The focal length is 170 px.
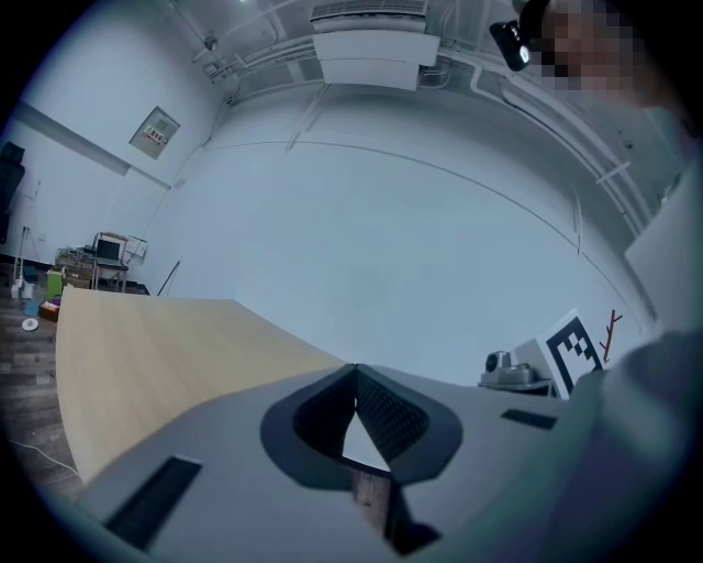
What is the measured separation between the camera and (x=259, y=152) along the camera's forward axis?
1.202 m

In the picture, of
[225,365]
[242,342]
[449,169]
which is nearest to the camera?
[225,365]

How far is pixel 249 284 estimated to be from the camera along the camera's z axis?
3.429ft

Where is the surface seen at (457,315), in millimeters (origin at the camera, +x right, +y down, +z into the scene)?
(585, 182, 826)

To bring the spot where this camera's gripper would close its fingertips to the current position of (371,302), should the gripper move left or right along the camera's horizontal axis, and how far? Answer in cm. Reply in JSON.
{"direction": "right", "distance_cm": 10.0}

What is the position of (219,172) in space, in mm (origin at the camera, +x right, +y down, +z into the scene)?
(-1411, -1172, 1282)

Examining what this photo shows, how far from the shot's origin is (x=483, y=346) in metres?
0.778

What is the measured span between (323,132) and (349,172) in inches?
22.05

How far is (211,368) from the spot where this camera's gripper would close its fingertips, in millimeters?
558

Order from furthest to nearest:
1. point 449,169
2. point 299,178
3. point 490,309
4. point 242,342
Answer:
point 299,178, point 449,169, point 490,309, point 242,342

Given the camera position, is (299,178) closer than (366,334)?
No

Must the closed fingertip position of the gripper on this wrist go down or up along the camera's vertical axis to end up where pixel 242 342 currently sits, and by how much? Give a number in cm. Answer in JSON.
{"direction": "down", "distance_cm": 20.6}

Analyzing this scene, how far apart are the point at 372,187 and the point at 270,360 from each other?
3.629 ft

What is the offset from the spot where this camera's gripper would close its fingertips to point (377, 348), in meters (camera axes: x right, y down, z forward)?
(0.130, 0.310, 0.766)

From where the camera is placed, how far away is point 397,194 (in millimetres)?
951

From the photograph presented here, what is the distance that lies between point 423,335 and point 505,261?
70.0cm

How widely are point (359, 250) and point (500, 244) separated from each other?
888 mm

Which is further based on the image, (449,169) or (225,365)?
(449,169)

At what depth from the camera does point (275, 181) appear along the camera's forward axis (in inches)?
43.87

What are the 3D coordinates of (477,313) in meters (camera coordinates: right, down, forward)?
(0.710, 0.179, 0.806)

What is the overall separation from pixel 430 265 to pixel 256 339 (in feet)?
3.207

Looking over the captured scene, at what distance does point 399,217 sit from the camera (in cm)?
93.4

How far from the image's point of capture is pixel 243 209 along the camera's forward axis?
3.727 ft

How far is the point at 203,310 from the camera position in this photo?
2.229 ft

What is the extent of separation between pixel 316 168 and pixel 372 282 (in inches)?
36.44

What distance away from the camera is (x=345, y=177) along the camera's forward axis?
1.019 m

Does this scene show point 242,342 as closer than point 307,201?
Yes
